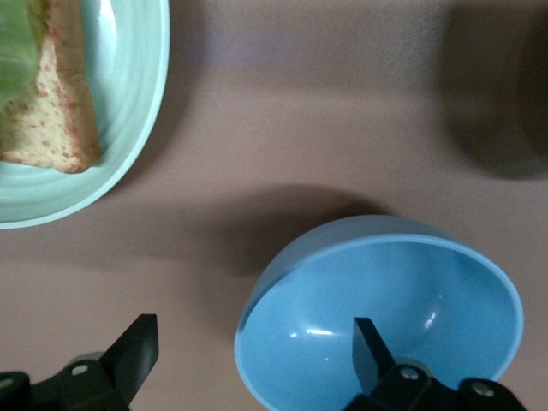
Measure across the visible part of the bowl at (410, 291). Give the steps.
Physical size ~ 12.4 cm
Edges: (235, 335), (511, 282)
Apparent size = sqrt((511 - 235)**2 + (335 - 282)**2) = 281 px
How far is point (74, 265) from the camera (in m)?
0.206
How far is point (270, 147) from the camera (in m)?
0.171
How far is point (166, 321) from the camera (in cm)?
22.8
